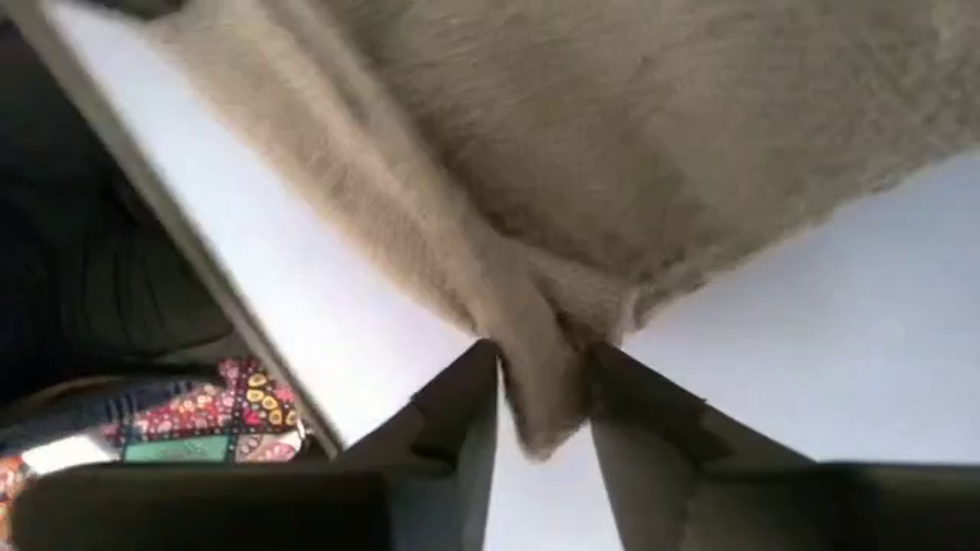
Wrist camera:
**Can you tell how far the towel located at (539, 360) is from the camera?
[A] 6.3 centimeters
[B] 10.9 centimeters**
[B] 10.9 centimeters

